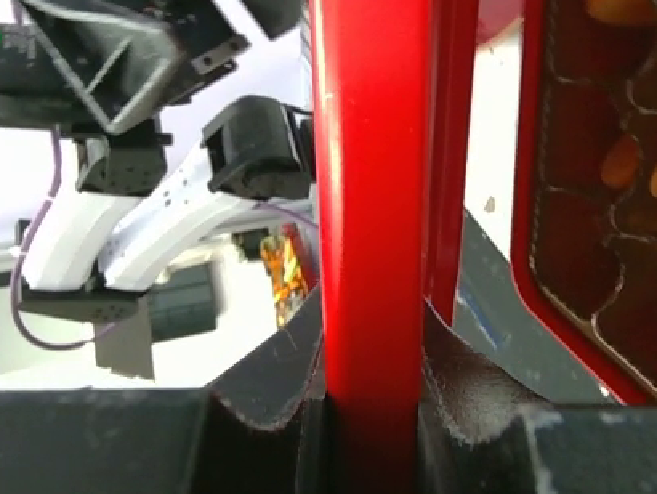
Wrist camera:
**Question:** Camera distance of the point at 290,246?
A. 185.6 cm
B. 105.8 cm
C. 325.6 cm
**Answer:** B.

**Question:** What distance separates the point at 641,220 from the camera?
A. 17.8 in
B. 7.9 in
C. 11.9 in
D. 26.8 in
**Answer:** B.

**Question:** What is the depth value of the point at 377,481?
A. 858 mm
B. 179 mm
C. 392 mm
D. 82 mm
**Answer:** D.

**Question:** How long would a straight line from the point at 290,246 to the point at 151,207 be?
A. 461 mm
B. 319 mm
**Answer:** A.

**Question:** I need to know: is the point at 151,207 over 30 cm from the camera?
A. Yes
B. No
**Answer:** A.

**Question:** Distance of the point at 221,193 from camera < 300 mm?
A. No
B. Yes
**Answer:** A.

